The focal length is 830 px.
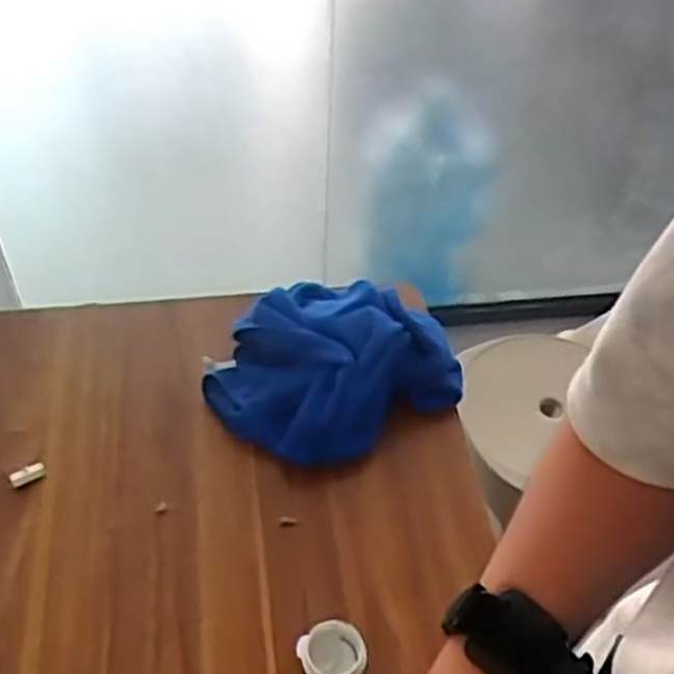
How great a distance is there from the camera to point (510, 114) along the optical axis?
152.4 centimetres

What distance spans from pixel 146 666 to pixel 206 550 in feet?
0.310

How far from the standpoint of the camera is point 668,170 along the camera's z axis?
172.6 cm

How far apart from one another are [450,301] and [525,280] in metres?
0.174

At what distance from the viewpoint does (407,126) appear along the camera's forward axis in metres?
1.627

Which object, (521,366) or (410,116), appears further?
(410,116)

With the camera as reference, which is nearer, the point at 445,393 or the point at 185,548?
the point at 185,548

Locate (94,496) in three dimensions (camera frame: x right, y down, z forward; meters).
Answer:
(-0.195, 0.128, 0.663)

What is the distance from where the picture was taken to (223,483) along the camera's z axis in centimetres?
67.4

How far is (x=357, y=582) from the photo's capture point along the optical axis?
0.605 metres

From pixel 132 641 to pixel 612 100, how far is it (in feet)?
4.459

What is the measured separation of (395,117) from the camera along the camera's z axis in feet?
5.169

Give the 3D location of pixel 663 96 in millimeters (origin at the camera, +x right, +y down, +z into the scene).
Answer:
(628, -463, 1593)

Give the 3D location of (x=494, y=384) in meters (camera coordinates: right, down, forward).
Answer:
(0.214, 0.064, 1.126)

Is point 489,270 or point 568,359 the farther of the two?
point 489,270

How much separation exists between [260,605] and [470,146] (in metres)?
1.151

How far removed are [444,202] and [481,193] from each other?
0.075 meters

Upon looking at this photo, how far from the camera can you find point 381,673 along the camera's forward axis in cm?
56.2

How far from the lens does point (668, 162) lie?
171.4cm

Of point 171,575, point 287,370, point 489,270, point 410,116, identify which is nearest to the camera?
point 171,575

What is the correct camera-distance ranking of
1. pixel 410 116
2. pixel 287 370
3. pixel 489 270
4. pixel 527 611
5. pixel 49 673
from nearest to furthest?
pixel 527 611 → pixel 49 673 → pixel 287 370 → pixel 410 116 → pixel 489 270

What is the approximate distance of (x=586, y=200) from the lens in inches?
67.75

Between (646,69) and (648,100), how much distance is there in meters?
0.072
